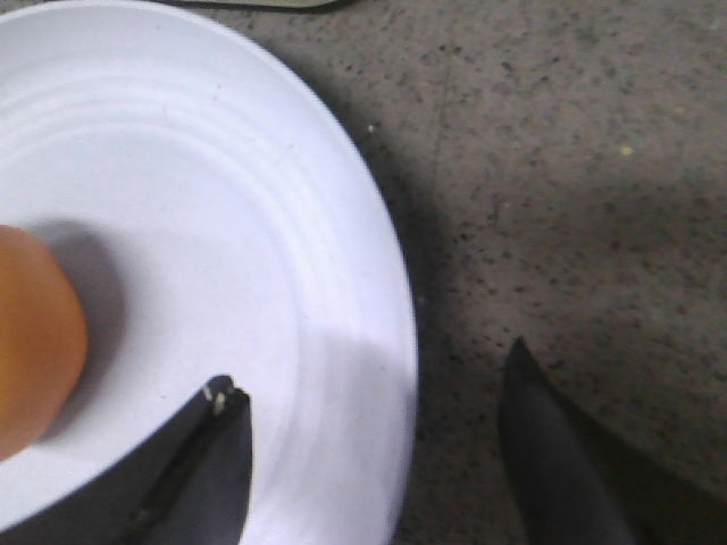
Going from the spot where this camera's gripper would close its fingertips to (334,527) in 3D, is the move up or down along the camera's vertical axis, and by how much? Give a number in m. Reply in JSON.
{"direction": "down", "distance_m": 0.039}

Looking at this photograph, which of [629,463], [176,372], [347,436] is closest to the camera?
[629,463]

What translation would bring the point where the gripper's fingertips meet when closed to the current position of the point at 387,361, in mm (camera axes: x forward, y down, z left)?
(29, -5, -4)

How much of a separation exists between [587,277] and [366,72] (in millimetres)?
98

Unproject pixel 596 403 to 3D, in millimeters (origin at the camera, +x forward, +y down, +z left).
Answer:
(157, 40, -66)

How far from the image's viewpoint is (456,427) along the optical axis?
16.3 centimetres

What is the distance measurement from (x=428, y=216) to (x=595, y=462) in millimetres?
108

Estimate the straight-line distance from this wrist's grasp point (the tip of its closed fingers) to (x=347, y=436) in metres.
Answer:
0.04

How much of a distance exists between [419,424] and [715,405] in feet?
0.26

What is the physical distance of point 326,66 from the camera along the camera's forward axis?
0.19m

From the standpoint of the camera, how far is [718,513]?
0.213 feet

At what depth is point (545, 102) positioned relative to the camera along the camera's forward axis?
0.578 ft

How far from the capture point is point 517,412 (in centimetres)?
10.3

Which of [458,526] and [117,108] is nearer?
[458,526]

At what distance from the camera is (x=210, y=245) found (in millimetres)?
185

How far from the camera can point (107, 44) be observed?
7.39 inches

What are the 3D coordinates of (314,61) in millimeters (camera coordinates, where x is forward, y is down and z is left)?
(195, -69, 16)

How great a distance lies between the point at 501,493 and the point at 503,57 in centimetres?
13.3

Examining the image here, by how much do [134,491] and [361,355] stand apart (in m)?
0.09

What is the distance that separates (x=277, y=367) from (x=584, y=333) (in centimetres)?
9.1

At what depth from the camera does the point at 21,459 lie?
18.7 cm

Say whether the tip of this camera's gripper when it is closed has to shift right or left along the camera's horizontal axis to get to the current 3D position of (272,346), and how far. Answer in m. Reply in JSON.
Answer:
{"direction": "left", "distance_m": 0.030}

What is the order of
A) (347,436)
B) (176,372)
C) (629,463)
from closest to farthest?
(629,463), (347,436), (176,372)

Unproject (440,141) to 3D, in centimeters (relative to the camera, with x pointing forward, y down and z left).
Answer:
(18.1, -3.8, -2.6)

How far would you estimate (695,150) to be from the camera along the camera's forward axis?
16.4cm

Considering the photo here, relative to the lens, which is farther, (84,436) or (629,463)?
(84,436)

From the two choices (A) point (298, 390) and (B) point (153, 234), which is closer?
(A) point (298, 390)
